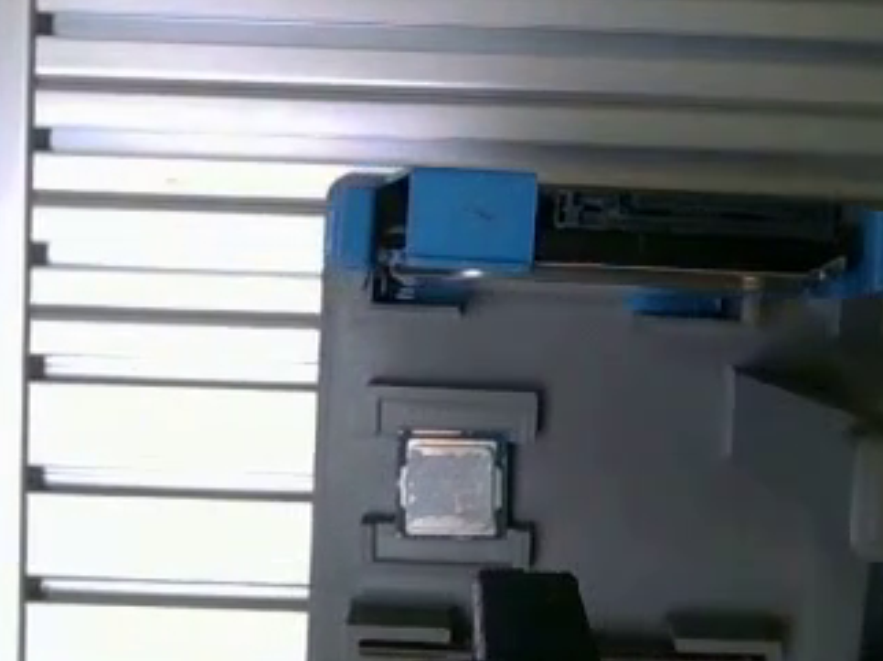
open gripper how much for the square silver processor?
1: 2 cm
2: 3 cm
2
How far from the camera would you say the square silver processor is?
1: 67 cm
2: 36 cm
2
